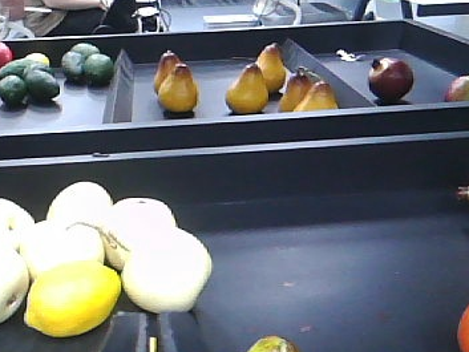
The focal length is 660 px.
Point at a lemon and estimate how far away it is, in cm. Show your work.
Pixel: (72, 298)
Edge pixels: (27, 298), (117, 298)
Apparent size = 117 − 27 = 90 px
Actual size ≈ 8.1 cm
Distance = focal length × actual size ÷ apparent size = 660 × 8.1 ÷ 90 = 59.4 cm
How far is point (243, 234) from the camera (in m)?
0.778
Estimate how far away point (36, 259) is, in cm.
63.4
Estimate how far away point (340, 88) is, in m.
1.178
